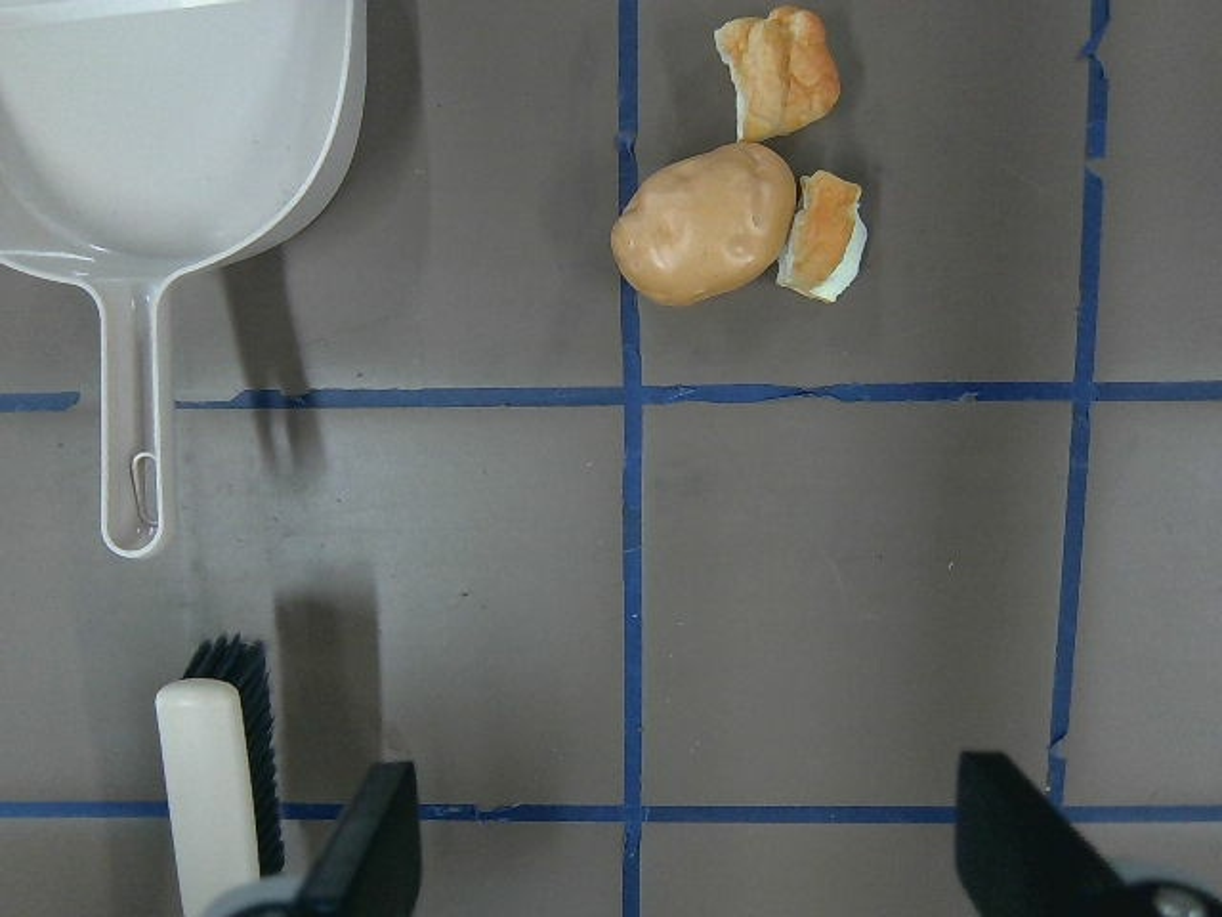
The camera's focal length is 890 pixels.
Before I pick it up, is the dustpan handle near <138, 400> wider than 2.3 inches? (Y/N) N
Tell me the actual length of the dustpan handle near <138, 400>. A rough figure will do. close to 5 inches
